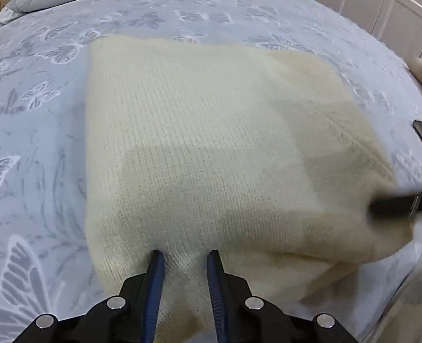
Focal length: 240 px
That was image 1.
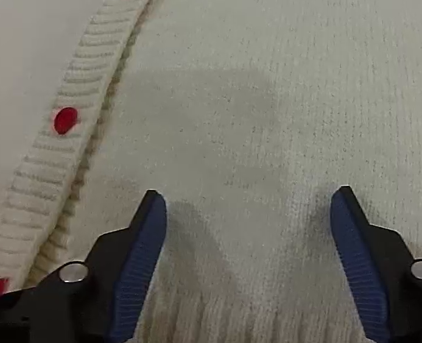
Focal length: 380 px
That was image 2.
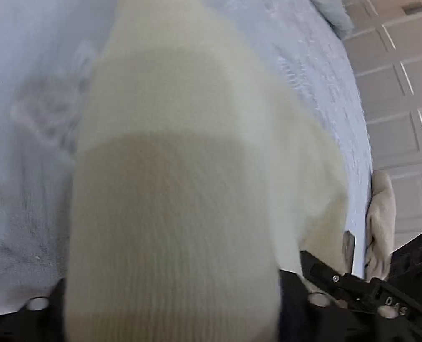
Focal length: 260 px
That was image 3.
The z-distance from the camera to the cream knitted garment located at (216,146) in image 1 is 13.3 centimetres.
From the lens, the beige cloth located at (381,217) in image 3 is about 64.5 centimetres away.
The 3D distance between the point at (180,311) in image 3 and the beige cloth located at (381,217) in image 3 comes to 79.6 centimetres.
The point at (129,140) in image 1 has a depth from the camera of 12.8 centimetres.
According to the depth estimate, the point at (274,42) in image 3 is 35.7 centimetres from the camera.
